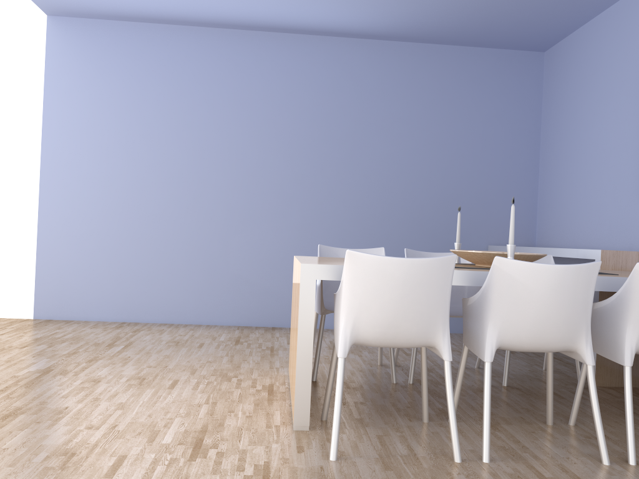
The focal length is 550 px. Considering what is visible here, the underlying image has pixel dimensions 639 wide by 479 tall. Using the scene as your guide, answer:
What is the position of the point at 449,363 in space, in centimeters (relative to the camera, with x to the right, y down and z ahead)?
(52, 50, 220)

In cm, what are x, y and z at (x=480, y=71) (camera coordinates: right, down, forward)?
(151, -158, 520)

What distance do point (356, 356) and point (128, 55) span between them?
3.33 m

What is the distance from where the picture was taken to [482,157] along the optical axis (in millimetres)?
5209

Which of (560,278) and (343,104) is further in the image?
(343,104)

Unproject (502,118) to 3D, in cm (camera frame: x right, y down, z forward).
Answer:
(173, -114, 522)

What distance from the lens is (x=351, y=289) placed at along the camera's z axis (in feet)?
7.09

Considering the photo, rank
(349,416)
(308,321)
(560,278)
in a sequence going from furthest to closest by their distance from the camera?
(349,416) → (308,321) → (560,278)

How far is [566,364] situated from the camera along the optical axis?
401 cm

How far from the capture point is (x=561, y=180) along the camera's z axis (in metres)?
4.83

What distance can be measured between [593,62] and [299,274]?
3365 mm

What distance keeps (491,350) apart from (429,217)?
9.96 ft

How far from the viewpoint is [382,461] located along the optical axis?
82.2 inches

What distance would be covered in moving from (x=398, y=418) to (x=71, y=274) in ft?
11.5

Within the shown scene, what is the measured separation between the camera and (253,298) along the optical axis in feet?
16.6

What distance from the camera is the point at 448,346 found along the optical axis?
2212 millimetres

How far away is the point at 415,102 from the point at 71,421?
3982 millimetres

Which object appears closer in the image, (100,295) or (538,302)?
(538,302)

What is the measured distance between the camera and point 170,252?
4997 mm

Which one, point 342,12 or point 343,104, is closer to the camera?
point 342,12

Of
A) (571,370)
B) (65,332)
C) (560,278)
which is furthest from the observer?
(65,332)

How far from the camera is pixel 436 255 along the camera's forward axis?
3736 millimetres

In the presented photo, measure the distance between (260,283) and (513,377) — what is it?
2393 millimetres
